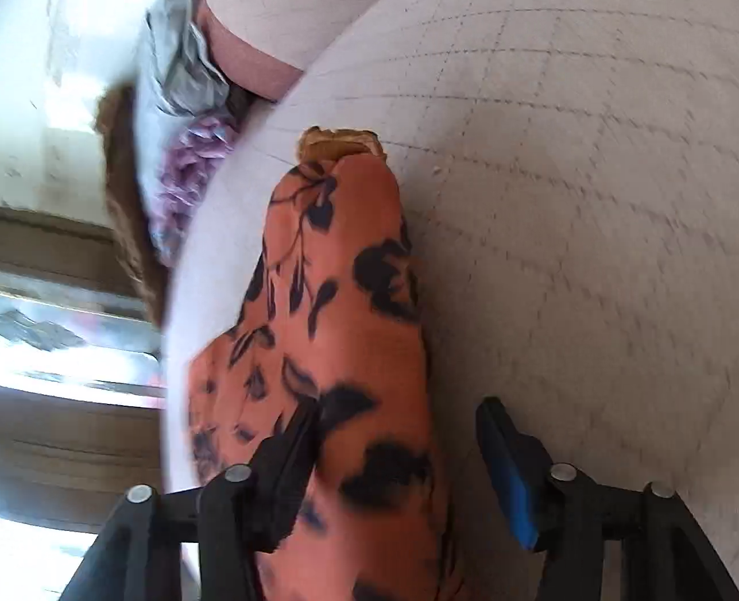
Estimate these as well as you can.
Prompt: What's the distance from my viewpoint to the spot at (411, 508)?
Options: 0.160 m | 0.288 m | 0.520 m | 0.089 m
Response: 0.089 m

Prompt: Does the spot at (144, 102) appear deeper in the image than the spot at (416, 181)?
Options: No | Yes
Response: Yes

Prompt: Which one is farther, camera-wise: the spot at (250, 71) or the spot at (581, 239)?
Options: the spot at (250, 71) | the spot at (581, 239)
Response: the spot at (250, 71)

